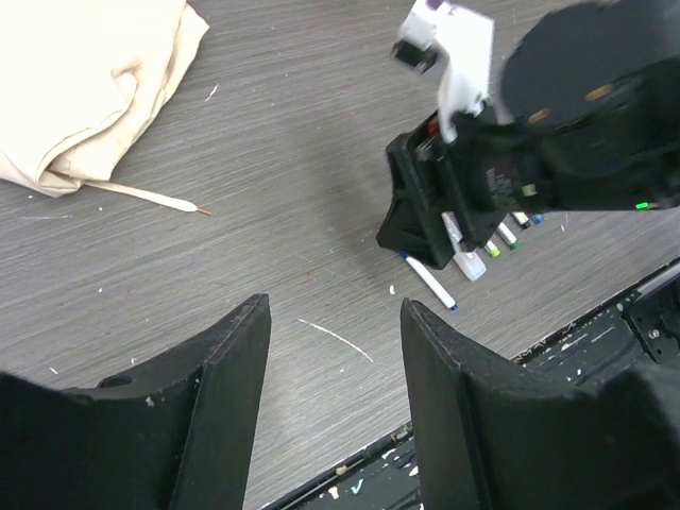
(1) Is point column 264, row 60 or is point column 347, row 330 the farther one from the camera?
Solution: point column 264, row 60
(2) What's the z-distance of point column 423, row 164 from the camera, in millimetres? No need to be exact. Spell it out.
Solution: two hundred sixty-eight millimetres
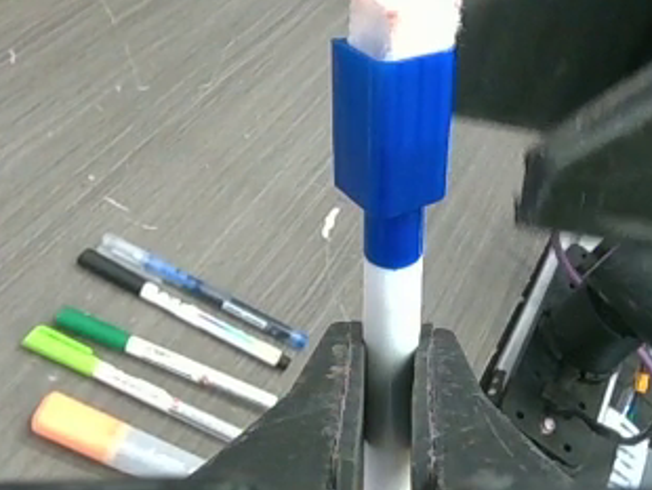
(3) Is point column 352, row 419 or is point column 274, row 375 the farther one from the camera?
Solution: point column 274, row 375
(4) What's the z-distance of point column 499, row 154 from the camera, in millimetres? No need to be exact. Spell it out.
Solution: seven hundred twenty-eight millimetres
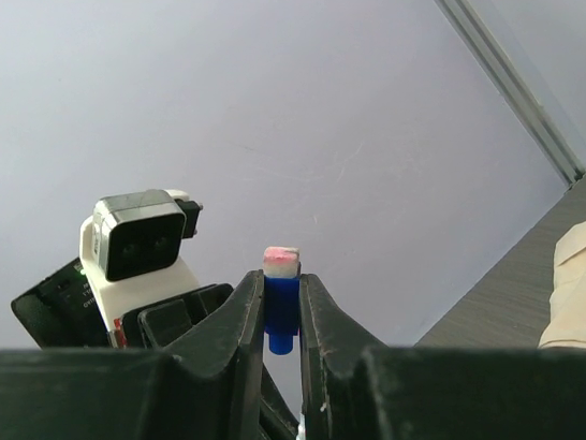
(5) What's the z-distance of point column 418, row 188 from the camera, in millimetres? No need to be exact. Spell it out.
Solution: seven hundred sixty-one millimetres
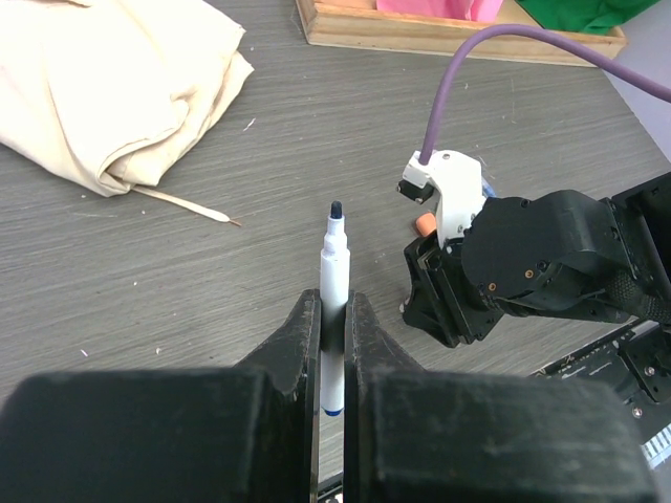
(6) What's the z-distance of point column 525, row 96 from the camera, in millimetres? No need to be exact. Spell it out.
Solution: six hundred forty-six millimetres
